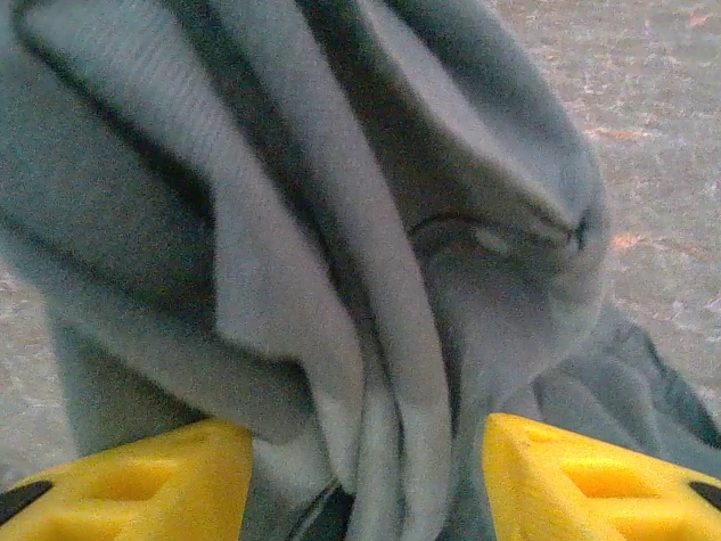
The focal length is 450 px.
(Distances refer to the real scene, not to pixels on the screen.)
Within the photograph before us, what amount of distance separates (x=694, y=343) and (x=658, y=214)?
0.302ft

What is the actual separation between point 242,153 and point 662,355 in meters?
0.274

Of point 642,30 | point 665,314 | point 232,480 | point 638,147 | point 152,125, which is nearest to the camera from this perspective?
point 152,125

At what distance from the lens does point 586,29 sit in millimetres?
404

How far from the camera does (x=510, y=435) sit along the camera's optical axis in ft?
0.256

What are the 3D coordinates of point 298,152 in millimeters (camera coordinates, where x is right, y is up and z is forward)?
(-10, 19, 70)

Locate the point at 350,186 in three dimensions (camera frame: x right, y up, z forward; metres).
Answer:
(-0.002, 0.014, 0.072)

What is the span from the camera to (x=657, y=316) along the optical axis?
0.263 metres

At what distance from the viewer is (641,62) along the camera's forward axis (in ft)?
1.224

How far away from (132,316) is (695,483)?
0.087m

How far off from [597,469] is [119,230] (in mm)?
83

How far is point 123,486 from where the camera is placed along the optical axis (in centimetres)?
7.2

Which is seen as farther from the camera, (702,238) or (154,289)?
(702,238)

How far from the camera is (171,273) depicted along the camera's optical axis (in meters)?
0.071

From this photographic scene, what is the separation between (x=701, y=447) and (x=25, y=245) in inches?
10.97

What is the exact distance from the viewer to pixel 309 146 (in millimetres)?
69

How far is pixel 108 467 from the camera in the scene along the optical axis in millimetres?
70

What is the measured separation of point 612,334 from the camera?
0.260 metres

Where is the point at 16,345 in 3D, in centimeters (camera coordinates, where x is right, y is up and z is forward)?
(-24.3, -5.3, 31.5)

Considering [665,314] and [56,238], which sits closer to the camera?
[56,238]

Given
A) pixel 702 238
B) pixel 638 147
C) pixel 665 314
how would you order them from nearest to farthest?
1. pixel 665 314
2. pixel 702 238
3. pixel 638 147

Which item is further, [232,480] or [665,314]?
[665,314]

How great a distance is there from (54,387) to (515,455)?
0.321m
